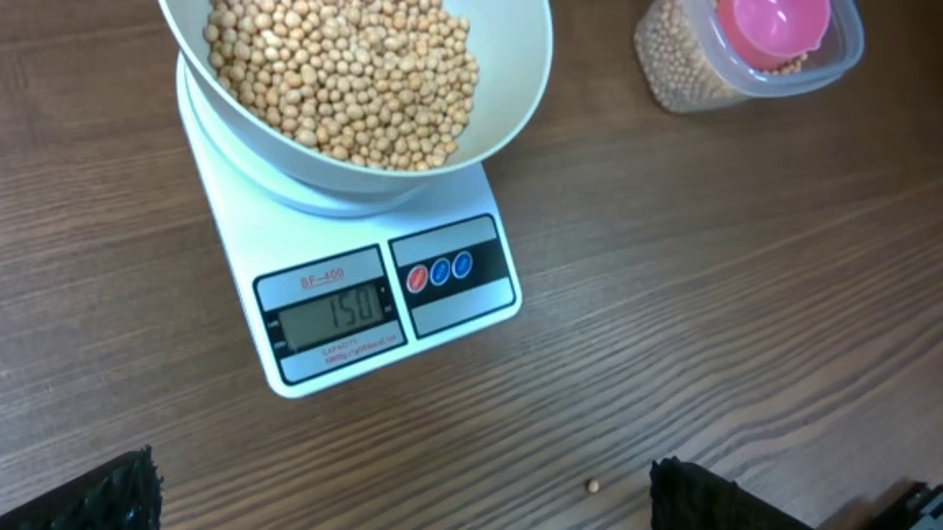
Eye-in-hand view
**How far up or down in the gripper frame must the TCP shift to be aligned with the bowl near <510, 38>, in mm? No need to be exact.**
up: 71

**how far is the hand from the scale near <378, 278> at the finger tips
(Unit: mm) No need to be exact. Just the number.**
190

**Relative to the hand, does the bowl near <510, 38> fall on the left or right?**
right

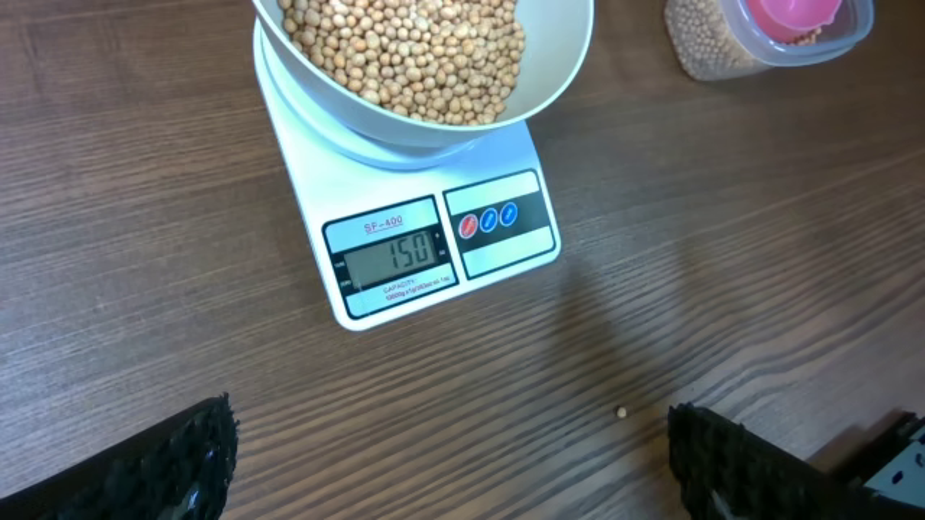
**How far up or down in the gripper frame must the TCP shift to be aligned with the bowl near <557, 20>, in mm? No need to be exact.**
up: 78

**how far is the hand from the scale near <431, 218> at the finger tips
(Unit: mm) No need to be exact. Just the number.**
190

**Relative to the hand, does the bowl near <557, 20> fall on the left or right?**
right

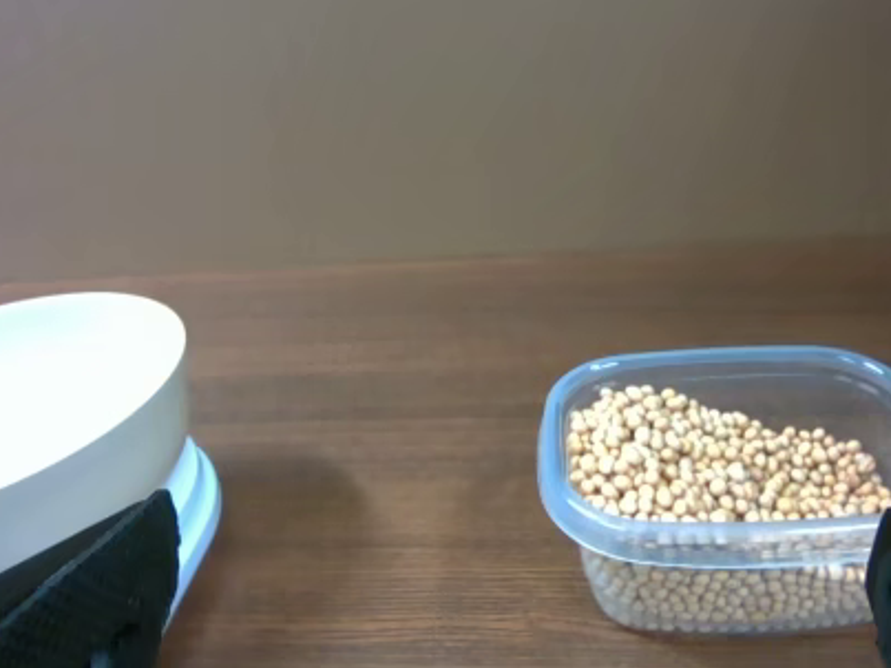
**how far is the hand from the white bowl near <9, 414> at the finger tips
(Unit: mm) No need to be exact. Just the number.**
378

